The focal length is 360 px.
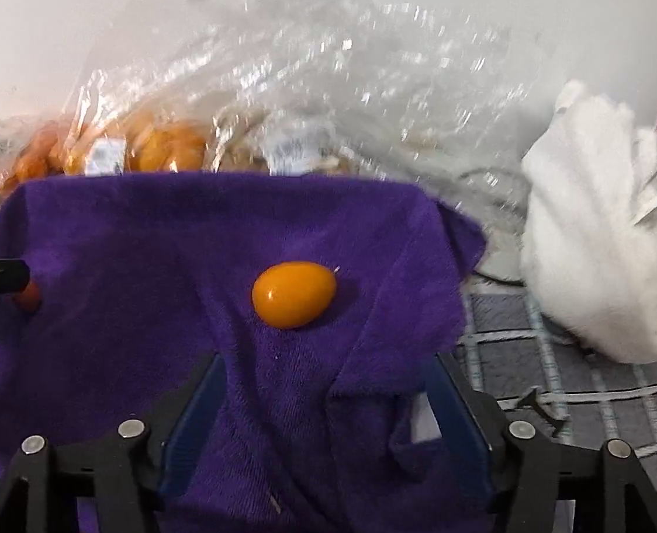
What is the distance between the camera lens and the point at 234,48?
273mm

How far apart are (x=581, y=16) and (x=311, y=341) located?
41.3 centimetres

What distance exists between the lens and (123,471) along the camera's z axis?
2.18 inches

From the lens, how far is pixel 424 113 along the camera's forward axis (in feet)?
0.899

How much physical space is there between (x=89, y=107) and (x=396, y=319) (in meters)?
0.347

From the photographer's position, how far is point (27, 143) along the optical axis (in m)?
0.265

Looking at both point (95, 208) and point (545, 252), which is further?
point (95, 208)

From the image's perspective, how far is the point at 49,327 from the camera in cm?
16.9

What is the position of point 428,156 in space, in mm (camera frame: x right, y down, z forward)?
(82, -90, 277)

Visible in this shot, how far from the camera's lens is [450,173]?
0.274m

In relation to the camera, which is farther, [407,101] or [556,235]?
[407,101]

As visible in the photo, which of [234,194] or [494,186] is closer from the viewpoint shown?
[234,194]

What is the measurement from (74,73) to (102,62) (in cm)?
8.6

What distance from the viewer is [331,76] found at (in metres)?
0.262

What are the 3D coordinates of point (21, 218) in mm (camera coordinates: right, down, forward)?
(-253, -39, 215)

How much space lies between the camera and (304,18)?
0.261 meters

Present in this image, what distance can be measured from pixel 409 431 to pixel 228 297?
0.377ft
